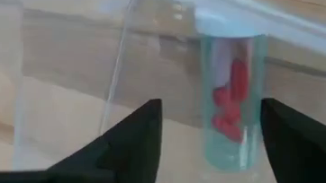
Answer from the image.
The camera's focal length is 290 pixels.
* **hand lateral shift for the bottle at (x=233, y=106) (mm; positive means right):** +8
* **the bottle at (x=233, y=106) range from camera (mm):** 123
